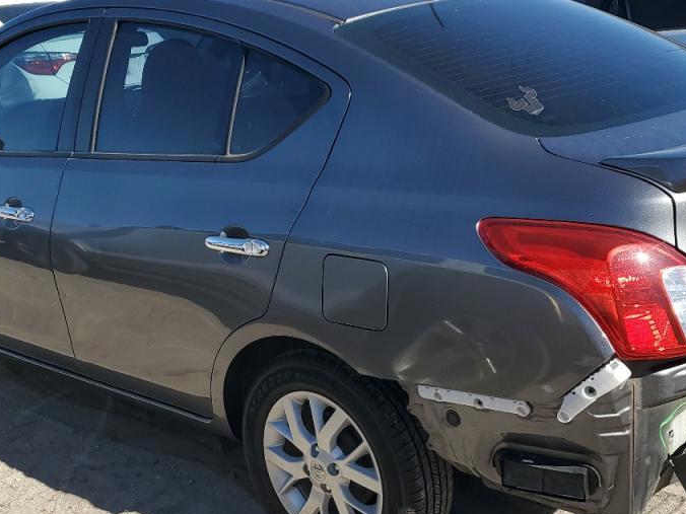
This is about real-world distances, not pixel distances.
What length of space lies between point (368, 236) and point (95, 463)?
1.84 m

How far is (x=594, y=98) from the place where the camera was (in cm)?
296

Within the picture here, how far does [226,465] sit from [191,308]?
916 mm

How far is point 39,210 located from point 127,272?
21.6 inches

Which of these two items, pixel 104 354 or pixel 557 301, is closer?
pixel 557 301

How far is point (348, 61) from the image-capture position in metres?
3.00

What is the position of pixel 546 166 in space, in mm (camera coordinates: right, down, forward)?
(493, -218, 2550)

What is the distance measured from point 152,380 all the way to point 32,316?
69cm

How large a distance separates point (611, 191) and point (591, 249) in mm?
150

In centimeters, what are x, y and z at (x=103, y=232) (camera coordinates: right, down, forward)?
(-80, -8, 352)

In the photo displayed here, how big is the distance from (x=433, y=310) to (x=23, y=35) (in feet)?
7.68

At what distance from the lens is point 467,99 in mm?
2824

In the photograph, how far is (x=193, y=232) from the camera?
127 inches

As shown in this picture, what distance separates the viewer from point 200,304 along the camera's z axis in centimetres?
324

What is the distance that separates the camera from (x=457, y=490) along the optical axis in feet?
11.9

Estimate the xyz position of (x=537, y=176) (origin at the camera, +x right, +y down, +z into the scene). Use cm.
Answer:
(47, -19, 254)

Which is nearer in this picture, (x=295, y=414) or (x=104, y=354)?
(x=295, y=414)

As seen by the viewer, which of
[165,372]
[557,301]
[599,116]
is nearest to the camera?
[557,301]

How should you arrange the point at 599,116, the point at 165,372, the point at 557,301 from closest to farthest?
the point at 557,301 → the point at 599,116 → the point at 165,372

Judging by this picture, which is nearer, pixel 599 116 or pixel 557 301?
pixel 557 301

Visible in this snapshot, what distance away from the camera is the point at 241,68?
3.28 metres

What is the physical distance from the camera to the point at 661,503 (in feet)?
11.3

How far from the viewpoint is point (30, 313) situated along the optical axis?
398cm
